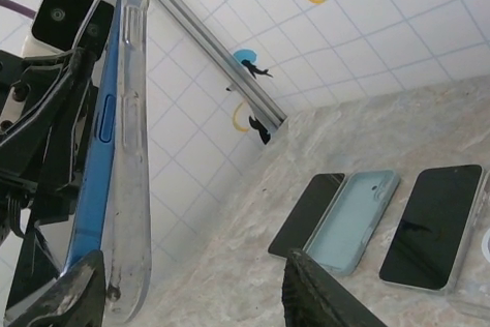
Q1. Measure the dark phone at column 308, row 214 for me, longest side. I need it in cm.
A1. 14.6

Q2. Straight-line distance, the teal case at column 357, row 219 to the dark phone at column 308, row 214? I need it in cm.
A2. 8.1

